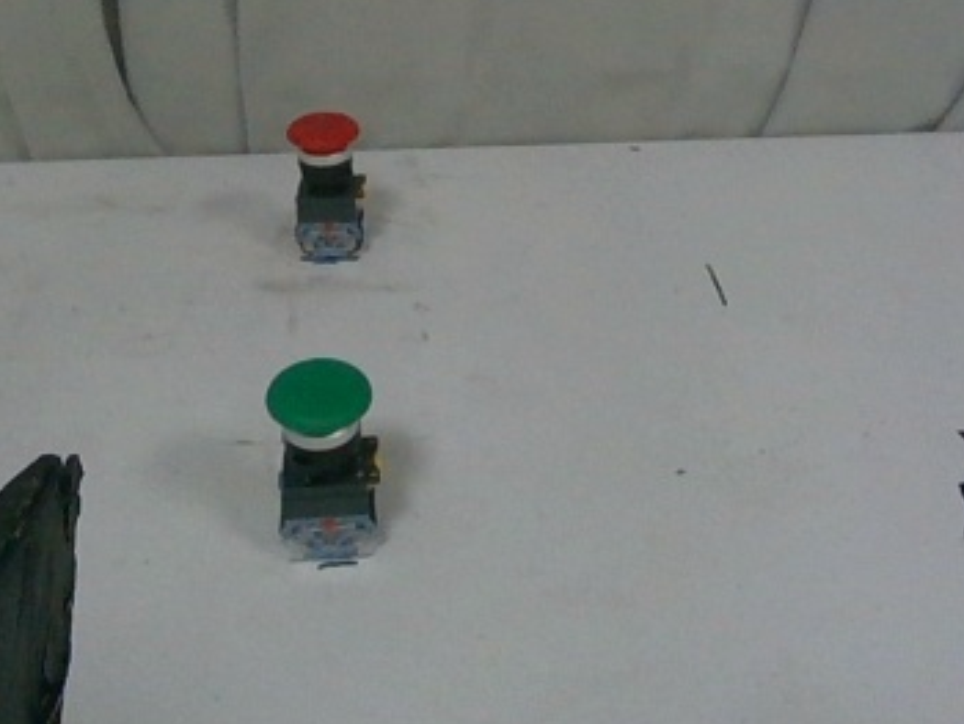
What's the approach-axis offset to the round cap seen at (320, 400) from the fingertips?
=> About 0.230 m, forward only.
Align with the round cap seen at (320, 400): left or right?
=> From what I can see, left.
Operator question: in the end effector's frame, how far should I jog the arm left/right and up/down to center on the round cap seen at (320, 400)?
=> It's 0.035 m to the left and 0.184 m down.
